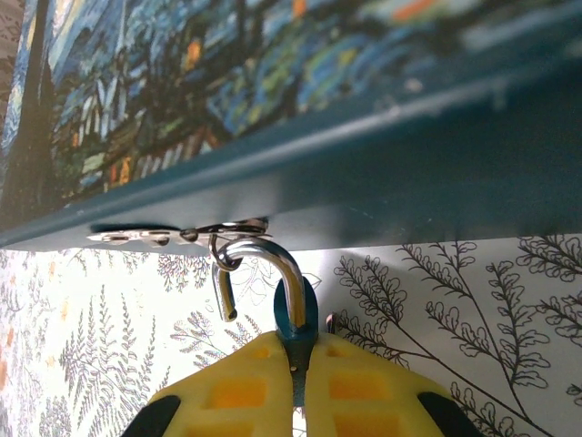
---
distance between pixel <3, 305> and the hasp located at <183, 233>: 48.0 cm
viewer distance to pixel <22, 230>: 8.2 cm
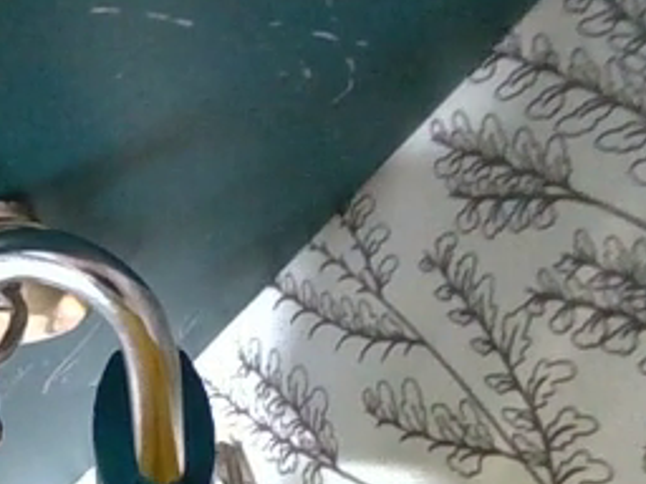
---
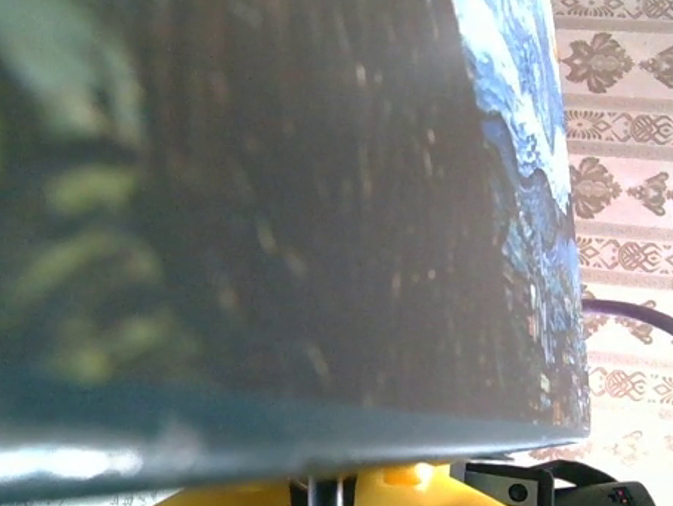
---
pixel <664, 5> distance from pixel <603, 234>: 26.3 cm
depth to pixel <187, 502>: 7.2 cm
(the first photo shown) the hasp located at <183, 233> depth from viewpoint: 7.5 cm
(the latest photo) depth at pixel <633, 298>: 63.8 cm
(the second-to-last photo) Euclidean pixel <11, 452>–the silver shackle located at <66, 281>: 6.5 cm
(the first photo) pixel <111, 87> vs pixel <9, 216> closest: Pixel <111, 87>
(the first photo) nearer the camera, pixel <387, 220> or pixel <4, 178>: Pixel <387, 220>
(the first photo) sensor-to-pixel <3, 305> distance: 41.7 cm
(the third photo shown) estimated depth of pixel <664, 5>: 65.8 cm
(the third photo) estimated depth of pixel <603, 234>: 64.6 cm
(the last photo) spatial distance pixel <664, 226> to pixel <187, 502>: 68.5 cm
